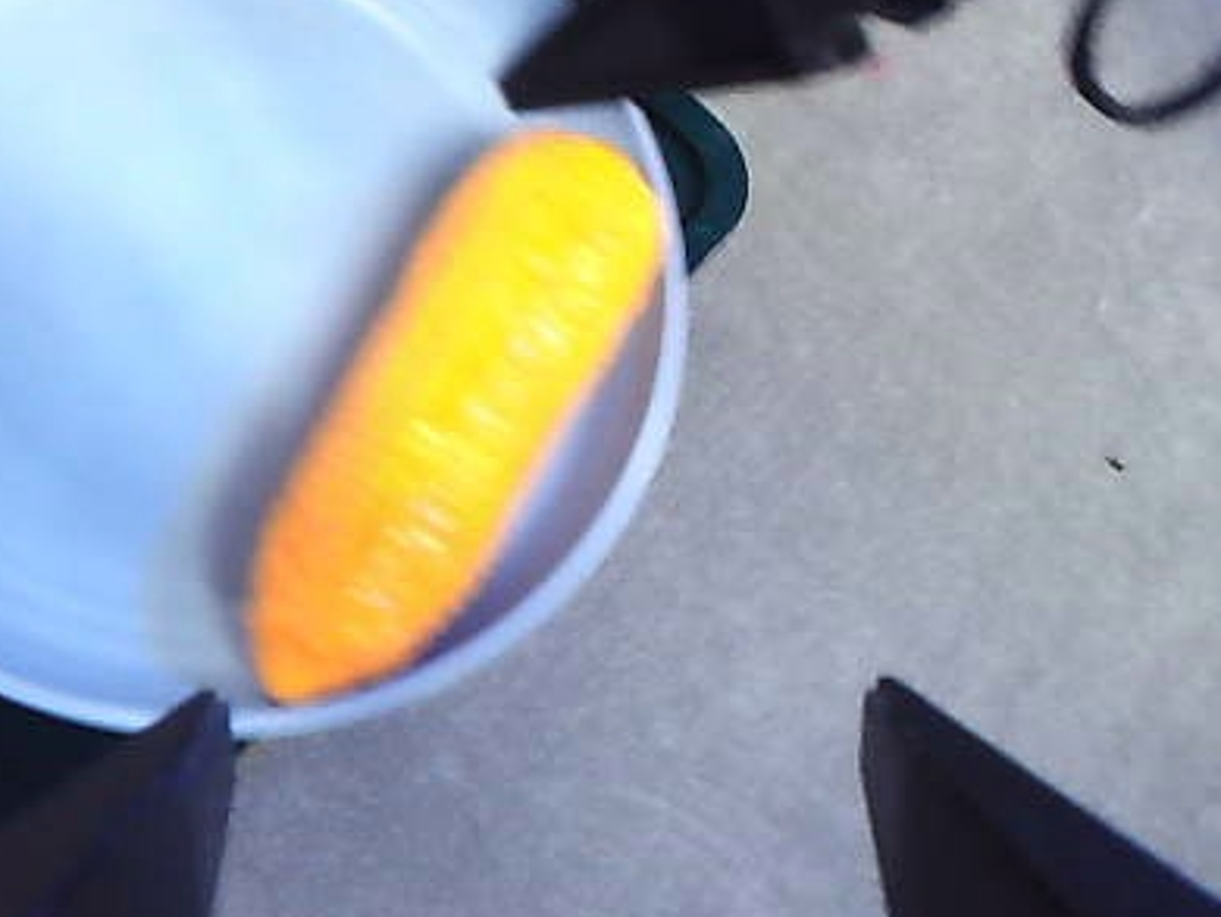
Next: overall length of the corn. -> roughly 12.9 cm
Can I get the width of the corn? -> roughly 4.6 cm
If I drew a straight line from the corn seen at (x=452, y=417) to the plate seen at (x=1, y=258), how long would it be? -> roughly 10.3 cm
